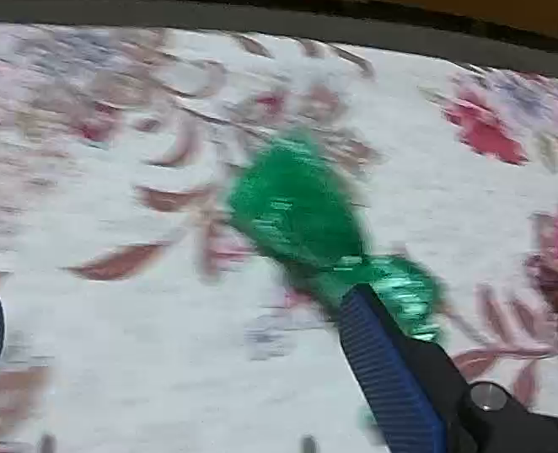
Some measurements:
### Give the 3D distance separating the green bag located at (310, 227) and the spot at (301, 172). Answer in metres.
0.022 metres

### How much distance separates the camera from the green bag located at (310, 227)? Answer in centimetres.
20.4 centimetres

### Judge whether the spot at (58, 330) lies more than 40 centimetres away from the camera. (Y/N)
N

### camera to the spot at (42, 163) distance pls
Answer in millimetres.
235 millimetres

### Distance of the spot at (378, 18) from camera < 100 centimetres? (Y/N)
N

